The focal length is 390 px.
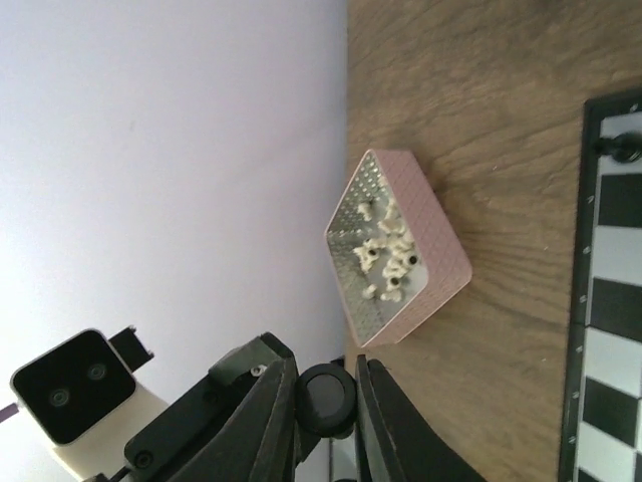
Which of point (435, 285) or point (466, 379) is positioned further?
point (466, 379)

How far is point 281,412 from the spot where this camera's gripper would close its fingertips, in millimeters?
29

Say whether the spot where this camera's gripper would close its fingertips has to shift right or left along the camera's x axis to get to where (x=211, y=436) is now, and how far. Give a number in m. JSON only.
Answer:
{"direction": "left", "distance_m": 0.056}

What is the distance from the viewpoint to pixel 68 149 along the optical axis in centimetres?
51.7

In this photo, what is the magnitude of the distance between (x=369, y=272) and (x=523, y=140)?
0.269 meters

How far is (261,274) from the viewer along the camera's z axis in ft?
2.057

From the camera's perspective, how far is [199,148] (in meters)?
0.577

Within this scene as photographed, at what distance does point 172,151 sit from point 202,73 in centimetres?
12.2

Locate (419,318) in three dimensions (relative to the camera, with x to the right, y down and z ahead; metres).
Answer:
(0.107, 0.083, 0.415)

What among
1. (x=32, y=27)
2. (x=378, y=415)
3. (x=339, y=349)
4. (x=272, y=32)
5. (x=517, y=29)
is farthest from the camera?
(x=339, y=349)

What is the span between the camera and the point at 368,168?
0.456m

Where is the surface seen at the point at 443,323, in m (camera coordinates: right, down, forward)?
(0.128, 0.085, 0.400)

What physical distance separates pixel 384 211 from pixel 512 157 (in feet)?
0.637

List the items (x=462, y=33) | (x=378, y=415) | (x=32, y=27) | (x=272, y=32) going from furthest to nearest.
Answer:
(x=272, y=32)
(x=32, y=27)
(x=462, y=33)
(x=378, y=415)

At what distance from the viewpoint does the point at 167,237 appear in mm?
572

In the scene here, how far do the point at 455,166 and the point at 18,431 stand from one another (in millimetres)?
635

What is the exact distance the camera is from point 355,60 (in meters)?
0.550

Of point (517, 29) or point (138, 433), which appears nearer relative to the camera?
point (138, 433)

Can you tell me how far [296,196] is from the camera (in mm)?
636

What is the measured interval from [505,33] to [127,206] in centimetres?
49.6

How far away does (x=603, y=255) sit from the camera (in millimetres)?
237

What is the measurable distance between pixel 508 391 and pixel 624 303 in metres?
0.137

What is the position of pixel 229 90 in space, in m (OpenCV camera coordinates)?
(-0.135, -0.225, 0.585)

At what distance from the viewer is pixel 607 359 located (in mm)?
237

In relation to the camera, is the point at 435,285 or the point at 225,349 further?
the point at 225,349

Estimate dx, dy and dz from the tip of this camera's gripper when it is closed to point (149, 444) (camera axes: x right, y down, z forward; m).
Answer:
(-0.080, 0.059, 0.084)

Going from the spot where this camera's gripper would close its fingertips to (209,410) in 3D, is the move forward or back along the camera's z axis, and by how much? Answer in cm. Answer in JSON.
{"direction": "forward", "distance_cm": 10.2}
